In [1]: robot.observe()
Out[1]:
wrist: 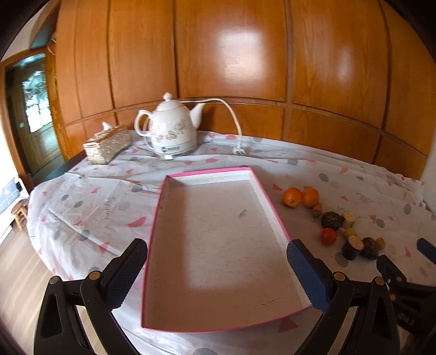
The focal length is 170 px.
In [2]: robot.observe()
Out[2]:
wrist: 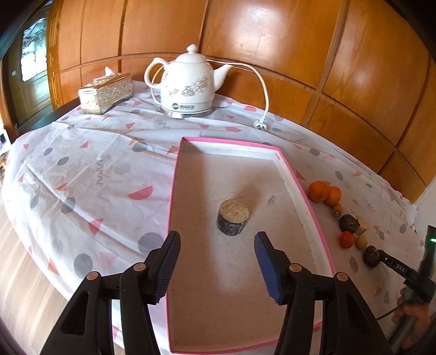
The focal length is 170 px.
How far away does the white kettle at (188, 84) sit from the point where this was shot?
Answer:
About 337 mm.
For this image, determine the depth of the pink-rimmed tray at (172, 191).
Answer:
About 194 mm.
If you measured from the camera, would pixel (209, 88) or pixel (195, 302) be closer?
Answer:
Pixel (195, 302).
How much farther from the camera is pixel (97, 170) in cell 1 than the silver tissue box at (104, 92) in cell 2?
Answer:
121 mm.
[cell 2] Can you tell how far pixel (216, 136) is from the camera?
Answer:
About 328 mm.
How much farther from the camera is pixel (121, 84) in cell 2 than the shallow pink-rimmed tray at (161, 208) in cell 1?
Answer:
117 mm.
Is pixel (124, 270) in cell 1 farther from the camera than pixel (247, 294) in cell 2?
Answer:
No.
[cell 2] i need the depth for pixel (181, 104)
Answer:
About 375 mm.
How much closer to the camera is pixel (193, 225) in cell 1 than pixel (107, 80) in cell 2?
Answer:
80 mm.
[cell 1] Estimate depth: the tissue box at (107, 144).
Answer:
About 500 mm.
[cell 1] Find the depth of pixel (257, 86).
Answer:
About 443 mm.
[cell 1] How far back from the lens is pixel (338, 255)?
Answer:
About 205 mm.
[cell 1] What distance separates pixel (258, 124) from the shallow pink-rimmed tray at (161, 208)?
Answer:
About 417 mm.
